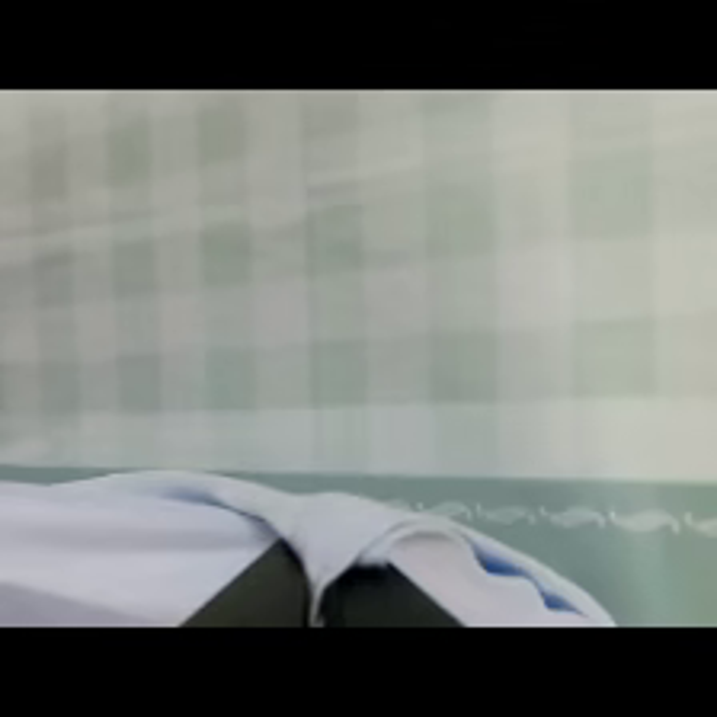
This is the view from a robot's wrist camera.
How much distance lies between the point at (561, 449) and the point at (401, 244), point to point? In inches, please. Approximately 5.9 inches
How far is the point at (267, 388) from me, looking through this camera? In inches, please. Approximately 18.9 inches
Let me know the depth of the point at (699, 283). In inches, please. Approximately 14.4 inches
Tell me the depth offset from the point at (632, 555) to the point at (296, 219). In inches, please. Approximately 3.4 inches
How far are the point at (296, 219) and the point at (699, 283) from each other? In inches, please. Approximately 9.1 inches
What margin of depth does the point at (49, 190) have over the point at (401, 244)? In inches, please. Approximately 4.9 inches
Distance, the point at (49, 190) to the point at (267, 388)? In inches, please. Approximately 9.5 inches
